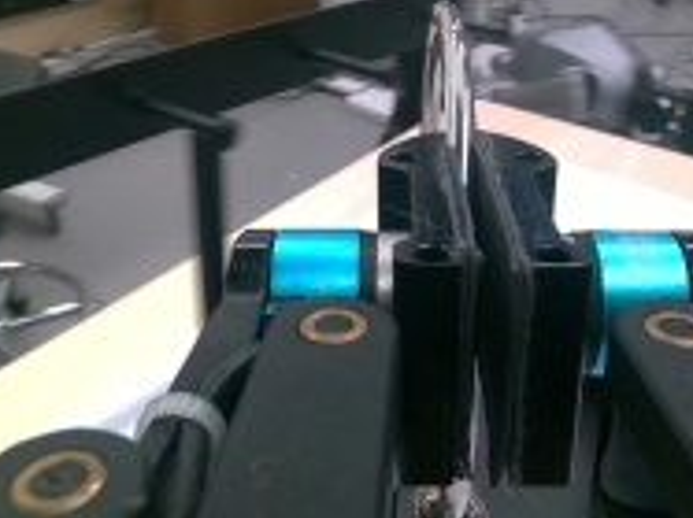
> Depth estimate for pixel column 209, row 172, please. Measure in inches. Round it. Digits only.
11
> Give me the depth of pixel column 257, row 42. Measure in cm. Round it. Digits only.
25
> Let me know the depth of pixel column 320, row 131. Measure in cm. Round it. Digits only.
214
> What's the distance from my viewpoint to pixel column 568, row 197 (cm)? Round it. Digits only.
56
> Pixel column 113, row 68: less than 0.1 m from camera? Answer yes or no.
no
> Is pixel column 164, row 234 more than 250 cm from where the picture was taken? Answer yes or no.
no
